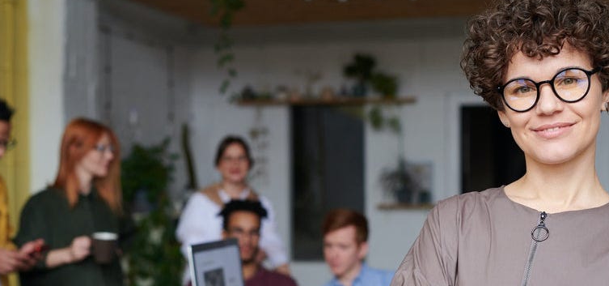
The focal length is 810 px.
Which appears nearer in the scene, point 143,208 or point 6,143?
point 6,143

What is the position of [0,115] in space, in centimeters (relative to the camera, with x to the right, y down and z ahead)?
(-115, -10, 307)

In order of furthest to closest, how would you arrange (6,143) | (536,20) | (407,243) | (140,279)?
(407,243) > (140,279) > (6,143) > (536,20)

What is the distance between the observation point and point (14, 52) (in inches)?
179

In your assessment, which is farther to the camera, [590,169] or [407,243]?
[407,243]

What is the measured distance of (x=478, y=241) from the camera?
54.6 inches

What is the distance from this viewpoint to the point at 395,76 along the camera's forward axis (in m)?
6.95

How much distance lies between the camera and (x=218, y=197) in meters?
4.37

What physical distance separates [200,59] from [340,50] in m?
1.31

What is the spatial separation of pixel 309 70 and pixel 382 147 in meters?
0.94

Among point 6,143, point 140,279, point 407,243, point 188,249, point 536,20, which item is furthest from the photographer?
point 407,243

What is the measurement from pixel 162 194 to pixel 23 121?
168cm

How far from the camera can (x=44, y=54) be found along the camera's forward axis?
4599 mm

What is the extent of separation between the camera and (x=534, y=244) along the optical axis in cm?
134

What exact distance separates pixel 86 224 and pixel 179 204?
130 inches

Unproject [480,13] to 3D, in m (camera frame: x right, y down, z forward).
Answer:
(0.31, -0.23, 1.43)

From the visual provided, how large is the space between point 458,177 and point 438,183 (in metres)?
0.18

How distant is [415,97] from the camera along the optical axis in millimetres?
6888

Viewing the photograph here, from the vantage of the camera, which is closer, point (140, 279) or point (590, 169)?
point (590, 169)

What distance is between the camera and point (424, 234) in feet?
4.76

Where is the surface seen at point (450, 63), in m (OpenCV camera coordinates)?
(1.25, -0.68, 6.90)

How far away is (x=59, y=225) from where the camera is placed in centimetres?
324

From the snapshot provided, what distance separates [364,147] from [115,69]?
2.25 metres
